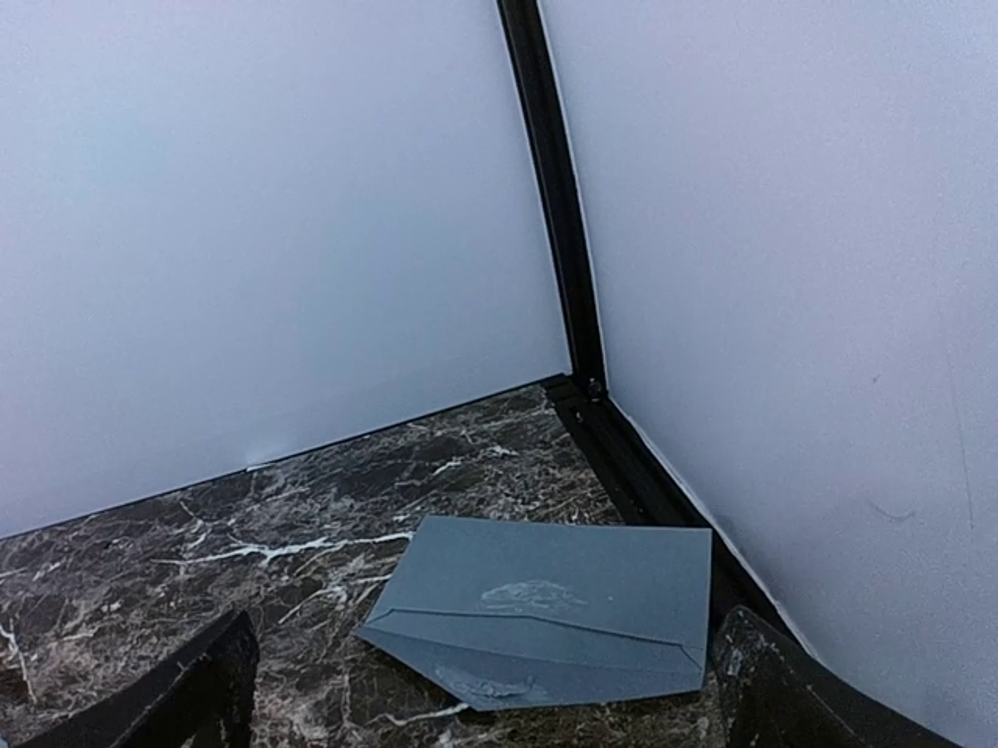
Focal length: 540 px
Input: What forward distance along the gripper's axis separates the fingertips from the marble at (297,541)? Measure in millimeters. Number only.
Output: 257
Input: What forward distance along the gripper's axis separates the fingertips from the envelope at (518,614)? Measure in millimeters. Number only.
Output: 155
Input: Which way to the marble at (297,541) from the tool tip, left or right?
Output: left
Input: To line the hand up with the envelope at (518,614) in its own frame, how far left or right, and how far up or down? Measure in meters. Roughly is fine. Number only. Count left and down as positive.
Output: [-0.02, 0.18]
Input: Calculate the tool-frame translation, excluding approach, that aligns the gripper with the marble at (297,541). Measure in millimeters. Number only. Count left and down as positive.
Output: [161, 222]
